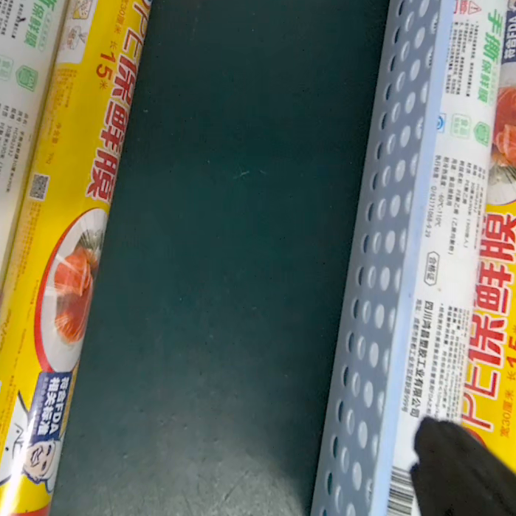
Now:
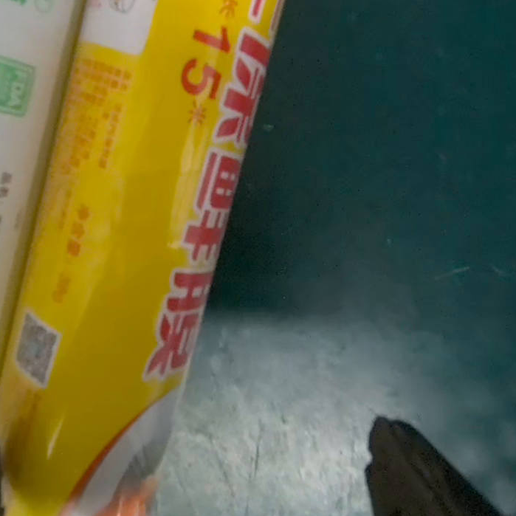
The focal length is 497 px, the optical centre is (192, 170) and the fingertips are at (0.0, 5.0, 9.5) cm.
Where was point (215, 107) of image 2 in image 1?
[110, 83]
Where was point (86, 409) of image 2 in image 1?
[60, 209]
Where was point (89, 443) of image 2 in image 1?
[62, 224]
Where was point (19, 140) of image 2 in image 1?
[32, 100]
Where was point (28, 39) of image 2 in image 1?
[36, 61]
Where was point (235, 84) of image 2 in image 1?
[118, 75]
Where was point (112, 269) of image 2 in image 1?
[71, 148]
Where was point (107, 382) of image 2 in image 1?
[69, 197]
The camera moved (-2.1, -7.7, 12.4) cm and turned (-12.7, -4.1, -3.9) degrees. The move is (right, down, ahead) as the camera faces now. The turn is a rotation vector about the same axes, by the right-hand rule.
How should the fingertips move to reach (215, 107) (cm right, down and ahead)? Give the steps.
In image 1: (110, 83)
Lens distortion: small
Without the rotation = (110, 83) rotated by (12.7, 4.1, 3.9) degrees = (152, -40)
Parallax in y = -40 - 107 = -147 px
Pixels from centre = -40 - 170 = -210 px
Depth = (focal length * move down - pixels from centre * move ahead) / parallax = (497 * (-7.7) - (-210) * 12.4) / (-147) = (-3826.9 - (-2604)) / (-147) = -1222.9 / (-147) = 8.3 cm
Right of the camera = (x - centre x) * depth / focal length = (215 - 192) * 8.3 / 497 = 0.4 cm
Down from the camera = (y - centre y) * depth / focal length = (107 - 170) * 8.3 / 497 = -1.1 cm
From the fingertips = (right, down, depth) - fingertips = (0.4, -1.1, 8.3) - (0.0, 5.0, 9.5) = (0.4, -6.1, -1.2) cm
Between the fingers? no
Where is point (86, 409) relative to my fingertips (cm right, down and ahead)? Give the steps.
In image 1: (60, 209)
Lens distortion: small
Without the rotation = (60, 209) rotated by (12.7, 4.1, 3.9) degrees = (98, 91)
Parallax in y = 91 - 409 = -318 px
Pixels from centre = 91 - 170 = -79 px
Depth = (focal length * move down - pixels from centre * move ahead) / parallax = (497 * (-7.7) - (-79) * 12.4) / (-318) = (-3826.9 - (-979.6)) / (-318) = -2847.3 / (-318) = 9.0 cm
Right of the camera: about -1.9 cm
Down from the camera: about 4.0 cm
From the fingertips = (right, down, depth) - fingertips = (-1.9, 4.0, 9.0) - (0.0, 5.0, 9.5) = (-1.9, -1.0, -0.5) cm
Between the fingers? maybe
